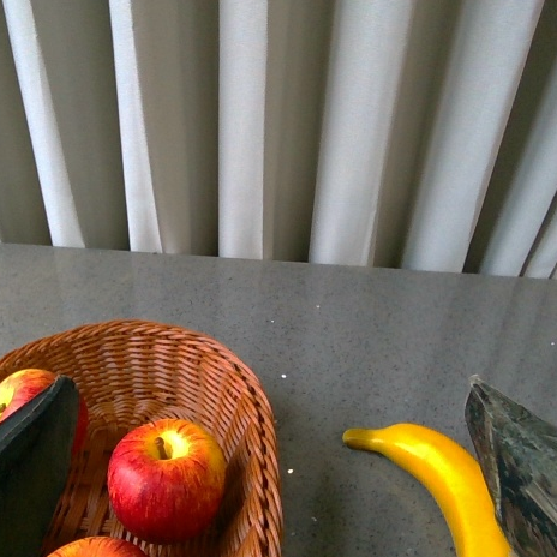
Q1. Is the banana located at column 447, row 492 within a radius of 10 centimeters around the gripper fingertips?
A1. No.

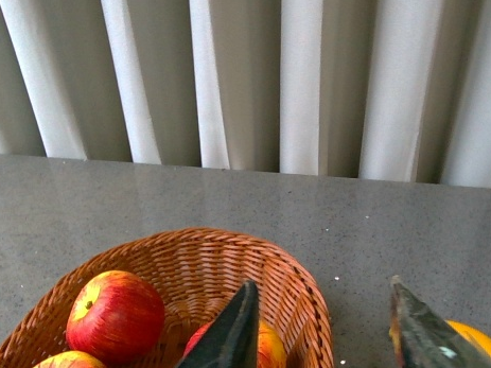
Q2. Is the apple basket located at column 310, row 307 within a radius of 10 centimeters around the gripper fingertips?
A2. No.

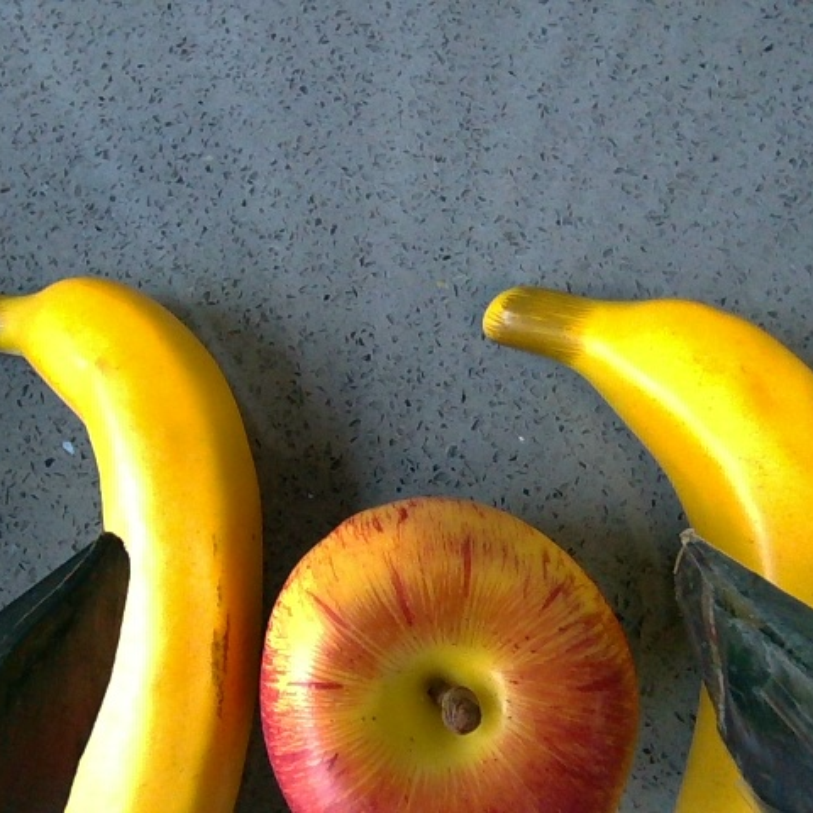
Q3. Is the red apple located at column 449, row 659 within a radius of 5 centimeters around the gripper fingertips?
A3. Yes.

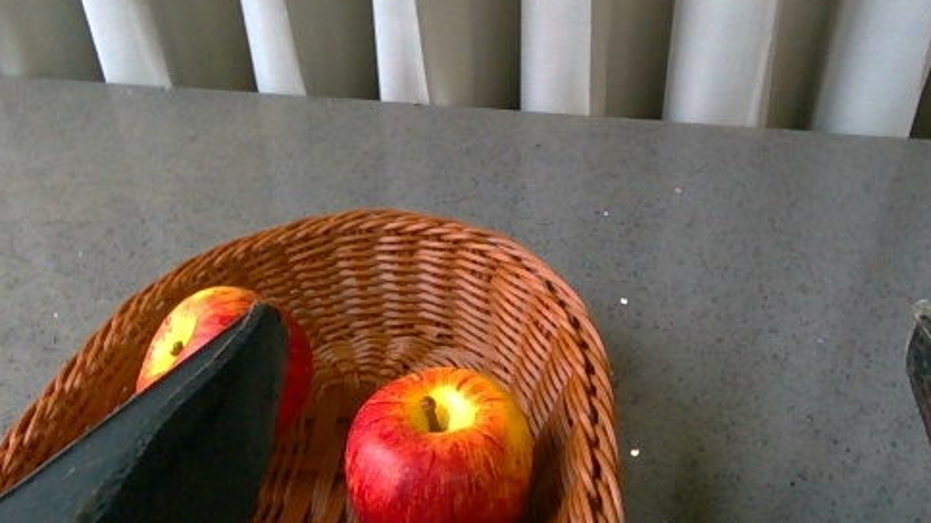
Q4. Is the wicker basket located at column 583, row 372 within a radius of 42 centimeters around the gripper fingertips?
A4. Yes.

